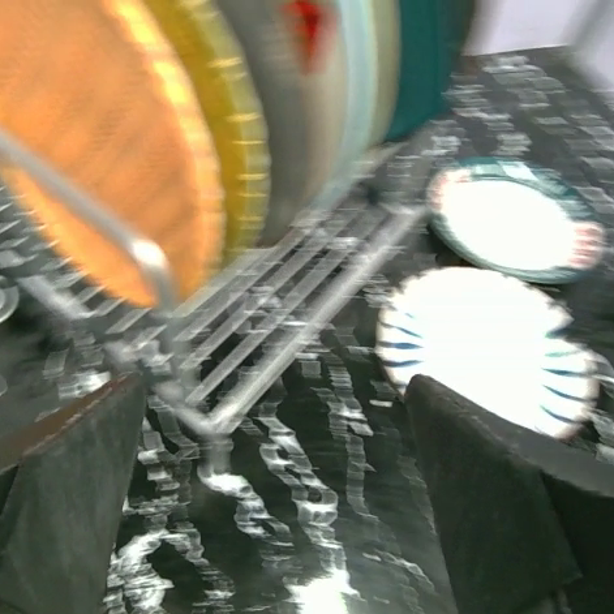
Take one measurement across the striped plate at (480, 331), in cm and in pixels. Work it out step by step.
Real size ≈ 21.9 cm
Edge pixels: (381, 313), (592, 374)
Apparent size = √((592 − 381)² + (374 − 313)²) = 220 px
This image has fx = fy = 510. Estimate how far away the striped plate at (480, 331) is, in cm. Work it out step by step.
Depth = focal length × real size / apparent size = 510 × 21.9 / 220 = 50.8 cm
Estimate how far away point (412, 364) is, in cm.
49.0
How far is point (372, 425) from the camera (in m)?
0.456
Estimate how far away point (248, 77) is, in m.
0.199
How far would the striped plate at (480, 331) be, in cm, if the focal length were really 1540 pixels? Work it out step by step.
Depth = focal length × real size / apparent size = 1540 × 21.9 / 220 = 153.3 cm
